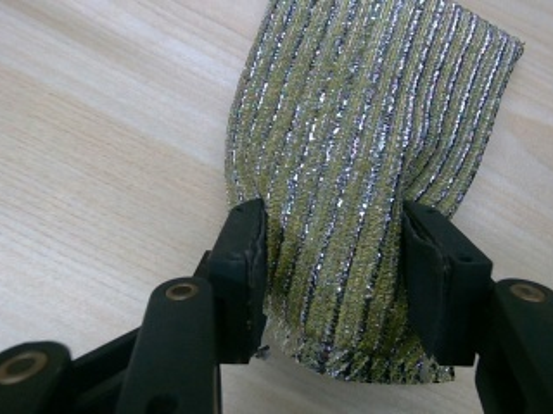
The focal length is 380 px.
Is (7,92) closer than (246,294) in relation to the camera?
No

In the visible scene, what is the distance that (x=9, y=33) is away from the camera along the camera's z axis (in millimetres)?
139

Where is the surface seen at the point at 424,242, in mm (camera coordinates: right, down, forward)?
(32, 8, 79)

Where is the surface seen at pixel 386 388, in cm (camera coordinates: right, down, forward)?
(3.3, 5.5, 11.2)

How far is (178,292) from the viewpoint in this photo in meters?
0.071

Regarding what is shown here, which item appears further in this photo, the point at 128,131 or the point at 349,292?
the point at 128,131

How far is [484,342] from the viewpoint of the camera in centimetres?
6.9

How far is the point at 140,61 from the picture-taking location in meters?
0.138

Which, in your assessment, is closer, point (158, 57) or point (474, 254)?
point (474, 254)

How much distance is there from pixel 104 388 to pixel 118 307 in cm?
6.4

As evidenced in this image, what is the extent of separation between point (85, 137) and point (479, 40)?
132 millimetres

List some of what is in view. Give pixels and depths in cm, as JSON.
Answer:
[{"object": "glittery green-and-silver striped sponge cloth", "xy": [365, 130], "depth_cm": 9.5}]

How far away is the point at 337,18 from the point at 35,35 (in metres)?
0.109

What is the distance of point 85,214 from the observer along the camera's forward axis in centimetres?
12.8

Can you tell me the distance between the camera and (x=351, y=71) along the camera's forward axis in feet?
0.331

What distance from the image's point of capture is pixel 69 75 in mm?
137

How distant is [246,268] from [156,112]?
84 millimetres

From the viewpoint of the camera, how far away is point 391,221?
0.091m
